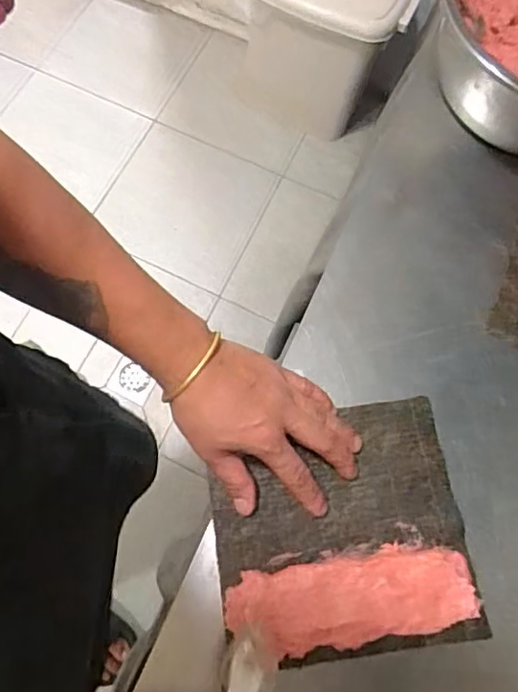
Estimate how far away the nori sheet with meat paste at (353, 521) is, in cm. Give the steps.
Edges: (216, 558), (463, 519)
Actual size: about 20.0 cm
Size in the image = sqrt((463 - 216)^2 + (558 - 519)^2) = 250 px
Focal length: about 570 px
Distance from the camera = focal length * actual size / size in the image = 570 * 20.0 / 250 = 45.6 cm
